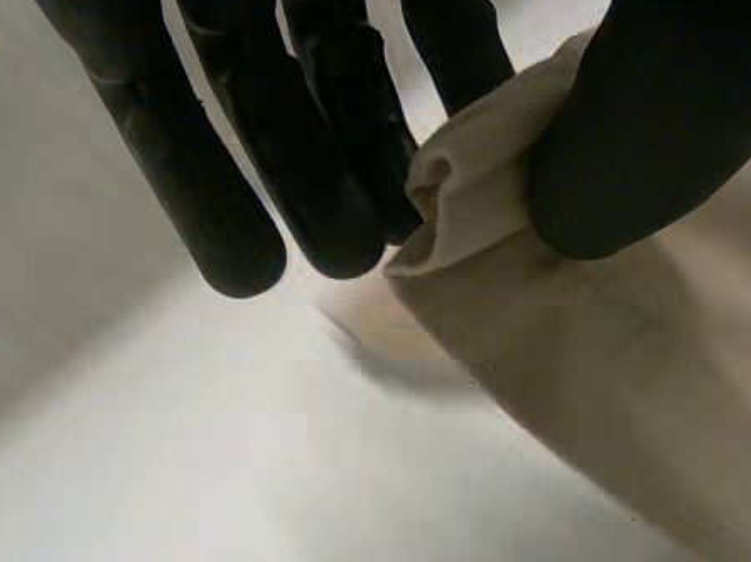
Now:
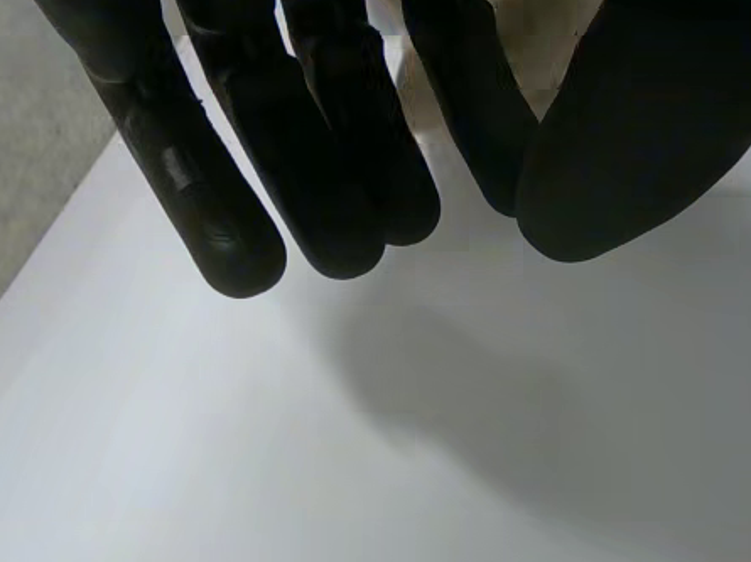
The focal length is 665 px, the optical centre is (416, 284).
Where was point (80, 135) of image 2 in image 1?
[113, 300]
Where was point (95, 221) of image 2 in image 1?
[107, 375]
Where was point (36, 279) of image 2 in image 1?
[50, 403]
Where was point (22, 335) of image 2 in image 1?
[32, 447]
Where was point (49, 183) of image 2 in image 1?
[80, 329]
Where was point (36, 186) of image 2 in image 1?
[70, 329]
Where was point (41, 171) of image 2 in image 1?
[77, 319]
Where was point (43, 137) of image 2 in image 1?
[86, 296]
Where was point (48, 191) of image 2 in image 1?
[77, 334]
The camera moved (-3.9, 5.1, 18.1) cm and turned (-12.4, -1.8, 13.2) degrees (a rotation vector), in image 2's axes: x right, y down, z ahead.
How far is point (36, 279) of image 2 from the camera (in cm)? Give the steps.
In image 1: (50, 403)
Lens distortion: small
Without the rotation = (50, 403) rotated by (12.4, 1.8, -13.2) degrees = (105, 333)
Shift in x = 105 − 36 = 69 px
Pixels from centre = 105 − 416 = -311 px
Depth = (focal length × move right − pixels from centre × move ahead) / shift = (665 × (-3.9) − (-311) × 18.1) / 69 = (-2593.5 − (-5629.1)) / 69 = 3035.6 / 69 = 44.0 cm
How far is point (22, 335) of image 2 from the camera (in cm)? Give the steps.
In image 1: (32, 447)
Lens distortion: small
Without the rotation = (32, 447) rotated by (12.4, 1.8, -13.2) degrees = (103, 375)
Shift in x = 103 − 22 = 81 px
Pixels from centre = 103 − 416 = -313 px
Depth = (focal length × move right − pixels from centre × move ahead) / shift = (665 × (-3.9) − (-313) × 18.1) / 81 = (-2593.5 − (-5665.3)) / 81 = 3071.8 / 81 = 37.9 cm
